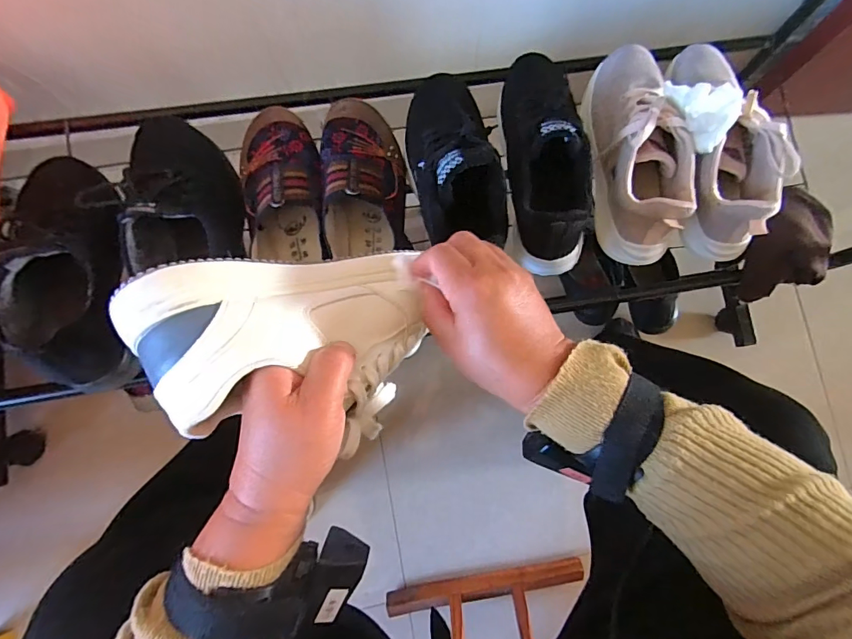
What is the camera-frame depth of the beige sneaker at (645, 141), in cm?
48.2
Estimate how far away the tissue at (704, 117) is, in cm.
44.3
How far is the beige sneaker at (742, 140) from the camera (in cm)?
48.7
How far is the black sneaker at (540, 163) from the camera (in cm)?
45.8
